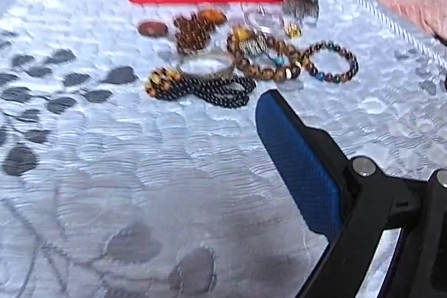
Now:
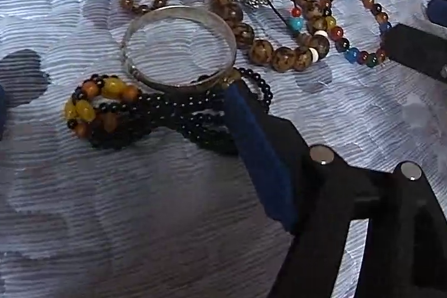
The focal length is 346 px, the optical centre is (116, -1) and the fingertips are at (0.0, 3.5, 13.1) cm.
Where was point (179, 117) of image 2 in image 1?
[202, 90]
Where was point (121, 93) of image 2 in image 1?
[173, 76]
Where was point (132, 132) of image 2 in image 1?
[177, 94]
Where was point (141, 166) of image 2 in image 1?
[181, 109]
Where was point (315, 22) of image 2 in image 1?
[293, 60]
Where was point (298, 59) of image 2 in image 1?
[276, 74]
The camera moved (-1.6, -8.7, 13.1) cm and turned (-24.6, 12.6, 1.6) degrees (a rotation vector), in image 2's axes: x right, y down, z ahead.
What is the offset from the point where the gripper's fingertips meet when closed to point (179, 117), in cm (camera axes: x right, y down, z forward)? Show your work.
Same point in image 1: (202, 90)
Lens distortion: small
Corrected for the turn = (202, 90) rotated by (24.6, -12.6, -1.6) degrees = (123, -63)
Disparity in y = -63 - 117 = -180 px
Pixels from centre = -63 - (-1) = -62 px
Depth = (focal length × move down - pixels from centre × move ahead) / disparity = (346 × (-8.7) - (-62) × 13.1) / (-180) = (-3010.2 - (-812.2)) / (-180) = -2198 / (-180) = 12.2 cm
Right of the camera ≈ 2.4 cm
Down from the camera ≈ 4.4 cm
From the fingertips = (right, down, depth) - fingertips = (2.4, 4.4, 12.2) - (0.0, 3.5, 13.1) = (2.4, 0.9, -0.9) cm
Between the fingers? maybe
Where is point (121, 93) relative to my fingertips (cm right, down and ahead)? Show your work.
Same point in image 1: (173, 76)
Lens distortion: small
Corrected for the turn = (173, 76) rotated by (24.6, -12.6, -1.6) degrees = (95, -76)
Disparity in y = -76 - 93 = -169 px
Pixels from centre = -76 - (-1) = -75 px
Depth = (focal length × move down - pixels from centre × move ahead) / disparity = (346 × (-8.7) - (-75) × 13.1) / (-169) = (-3010.2 - (-982.5)) / (-169) = -2027.7 / (-169) = 12.0 cm
Right of the camera = (x - centre x) × depth / focal length = (121 - 116) × 12.0 / 346 = 0.2 cm
Down from the camera = (y - centre y) × depth / focal length = (93 - (-1)) × 12.0 / 346 = 3.3 cm
From the fingertips = (right, down, depth) - fingertips = (0.2, 3.3, 12.0) - (0.0, 3.5, 13.1) = (0.2, -0.2, -1.1) cm
Between the fingers? yes
